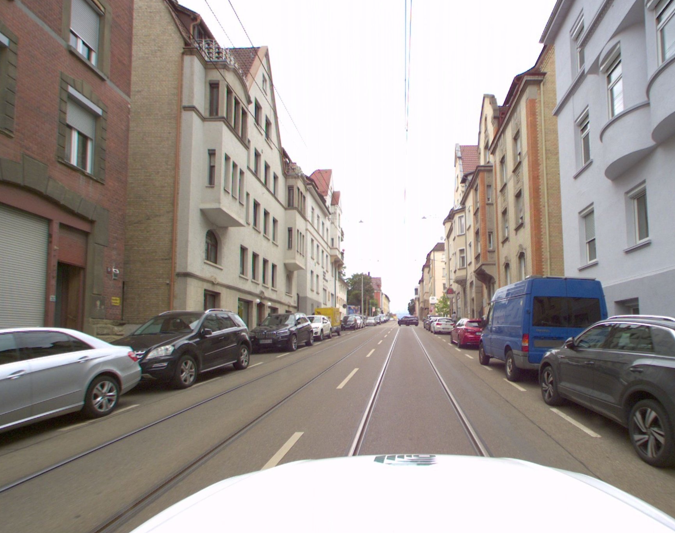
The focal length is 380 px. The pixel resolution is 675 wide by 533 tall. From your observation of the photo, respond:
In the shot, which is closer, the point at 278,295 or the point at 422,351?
the point at 422,351

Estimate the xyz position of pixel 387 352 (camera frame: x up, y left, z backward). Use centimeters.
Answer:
(-345, -207, -1494)

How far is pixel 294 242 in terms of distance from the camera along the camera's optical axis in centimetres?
2987

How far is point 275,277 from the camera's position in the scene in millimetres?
28047

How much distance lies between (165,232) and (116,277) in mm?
4572

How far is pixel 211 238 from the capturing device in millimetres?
21952

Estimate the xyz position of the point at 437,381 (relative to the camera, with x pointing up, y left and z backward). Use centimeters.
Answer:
(-257, -228, -812)

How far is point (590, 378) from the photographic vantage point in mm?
4419

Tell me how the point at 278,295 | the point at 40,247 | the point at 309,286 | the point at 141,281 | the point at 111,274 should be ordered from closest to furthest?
the point at 40,247 → the point at 111,274 → the point at 141,281 → the point at 278,295 → the point at 309,286

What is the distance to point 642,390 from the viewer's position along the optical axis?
11.7 ft

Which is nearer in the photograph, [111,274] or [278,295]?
[111,274]

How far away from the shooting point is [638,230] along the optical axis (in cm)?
908

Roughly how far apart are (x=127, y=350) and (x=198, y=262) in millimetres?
11051

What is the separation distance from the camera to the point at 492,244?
2396 centimetres

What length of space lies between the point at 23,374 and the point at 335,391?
452 centimetres

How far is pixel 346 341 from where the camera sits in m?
22.2

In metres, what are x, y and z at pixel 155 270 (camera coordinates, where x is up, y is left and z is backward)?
(-0.27, 7.37, -17.26)

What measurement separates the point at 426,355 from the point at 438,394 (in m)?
7.08

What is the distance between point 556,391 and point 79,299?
1256 cm

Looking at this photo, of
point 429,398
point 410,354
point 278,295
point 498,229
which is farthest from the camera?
point 278,295

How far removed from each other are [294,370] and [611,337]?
26.8 ft

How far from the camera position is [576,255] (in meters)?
12.1

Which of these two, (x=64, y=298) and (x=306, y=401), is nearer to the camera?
(x=306, y=401)
